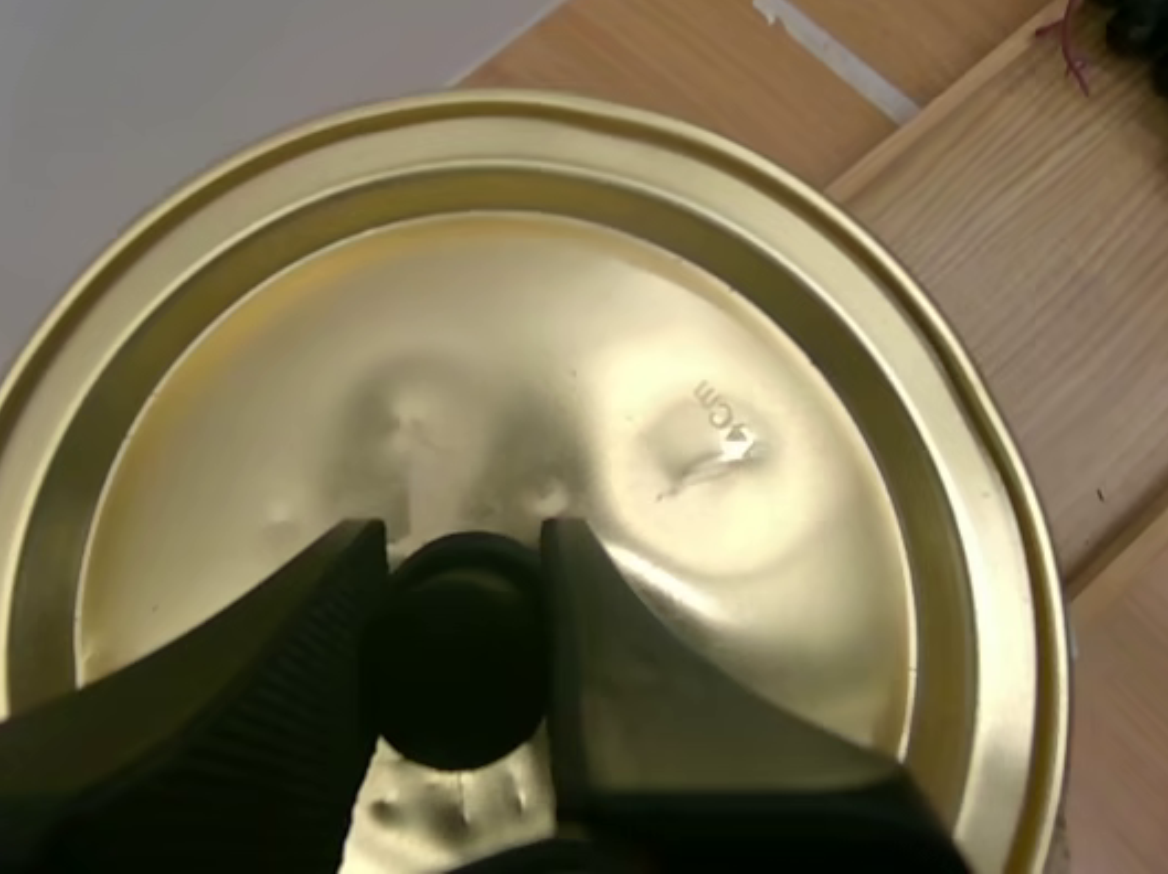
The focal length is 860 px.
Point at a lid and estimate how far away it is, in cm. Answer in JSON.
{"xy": [449, 312], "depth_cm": 14.4}
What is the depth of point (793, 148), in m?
0.350
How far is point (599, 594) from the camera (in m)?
0.100
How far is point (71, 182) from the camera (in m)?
0.375
